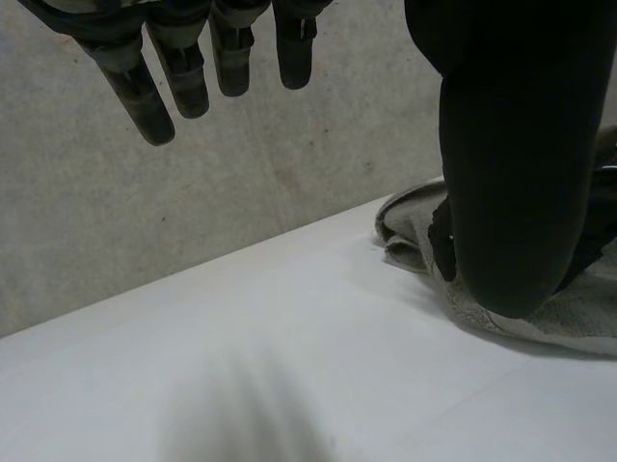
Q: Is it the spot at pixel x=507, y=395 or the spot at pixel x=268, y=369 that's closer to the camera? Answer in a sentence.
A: Measured from the camera, the closer of the spot at pixel x=507, y=395 and the spot at pixel x=268, y=369 is the spot at pixel x=507, y=395.
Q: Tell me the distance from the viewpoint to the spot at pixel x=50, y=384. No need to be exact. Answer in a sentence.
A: The spot at pixel x=50, y=384 is at a depth of 16 inches.
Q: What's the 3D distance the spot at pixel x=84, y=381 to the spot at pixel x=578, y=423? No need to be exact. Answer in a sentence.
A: Going straight from the spot at pixel x=84, y=381 to the spot at pixel x=578, y=423 covers 17 inches.
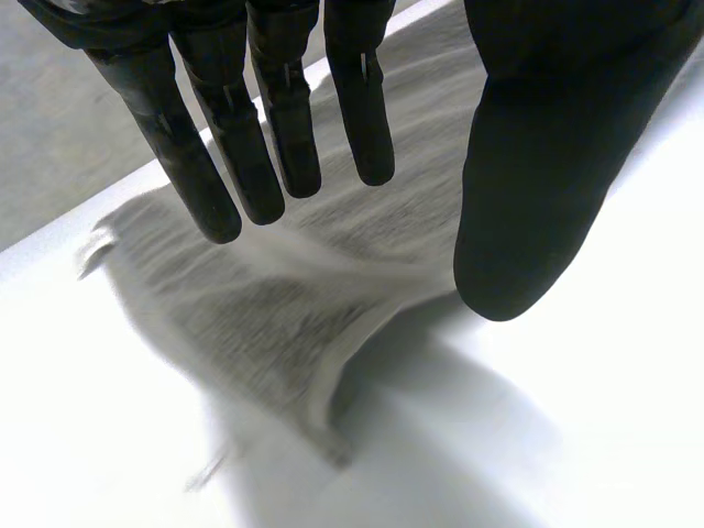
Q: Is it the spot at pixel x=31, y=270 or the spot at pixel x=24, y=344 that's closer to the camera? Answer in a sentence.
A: Measured from the camera, the closer of the spot at pixel x=31, y=270 and the spot at pixel x=24, y=344 is the spot at pixel x=24, y=344.
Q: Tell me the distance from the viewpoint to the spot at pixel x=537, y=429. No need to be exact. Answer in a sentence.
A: The spot at pixel x=537, y=429 is at a depth of 7 inches.
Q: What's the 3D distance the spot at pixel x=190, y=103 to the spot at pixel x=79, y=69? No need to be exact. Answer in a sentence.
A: Going straight from the spot at pixel x=190, y=103 to the spot at pixel x=79, y=69 covers 6 inches.
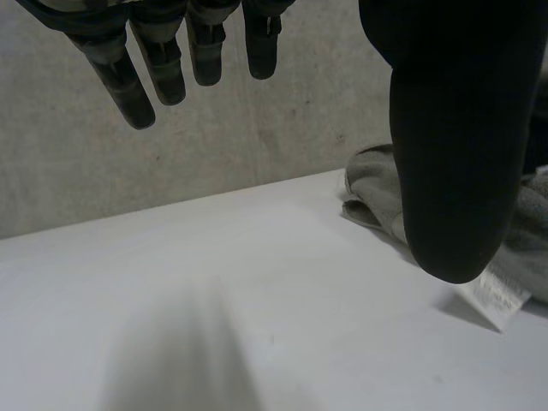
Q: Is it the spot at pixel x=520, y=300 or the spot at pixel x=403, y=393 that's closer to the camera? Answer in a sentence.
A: Measured from the camera, the closer of the spot at pixel x=520, y=300 and the spot at pixel x=403, y=393 is the spot at pixel x=403, y=393.
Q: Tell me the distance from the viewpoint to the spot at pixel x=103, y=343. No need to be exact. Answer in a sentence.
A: The spot at pixel x=103, y=343 is at a depth of 11 inches.
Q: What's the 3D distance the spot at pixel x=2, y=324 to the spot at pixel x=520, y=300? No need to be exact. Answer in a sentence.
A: Going straight from the spot at pixel x=2, y=324 to the spot at pixel x=520, y=300 covers 18 inches.
